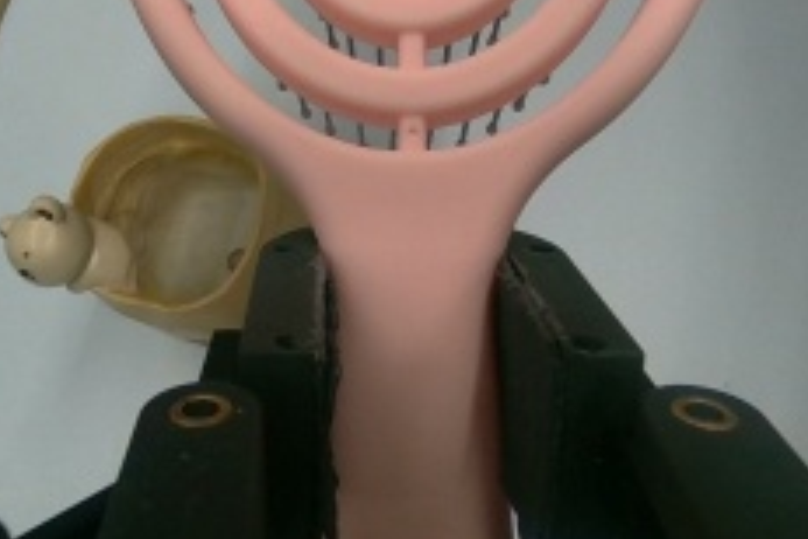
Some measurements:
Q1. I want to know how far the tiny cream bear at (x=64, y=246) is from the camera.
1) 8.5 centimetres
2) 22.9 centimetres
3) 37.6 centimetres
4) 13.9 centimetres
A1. 2)

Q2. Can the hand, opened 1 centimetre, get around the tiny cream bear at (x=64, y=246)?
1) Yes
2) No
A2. 2)

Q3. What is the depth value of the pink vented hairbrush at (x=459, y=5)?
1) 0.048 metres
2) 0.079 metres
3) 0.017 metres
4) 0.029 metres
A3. 2)

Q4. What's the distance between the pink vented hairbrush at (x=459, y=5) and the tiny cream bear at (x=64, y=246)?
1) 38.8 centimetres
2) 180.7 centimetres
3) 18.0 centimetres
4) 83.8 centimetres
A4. 3)

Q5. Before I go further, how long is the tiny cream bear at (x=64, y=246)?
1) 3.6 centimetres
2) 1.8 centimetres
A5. 1)

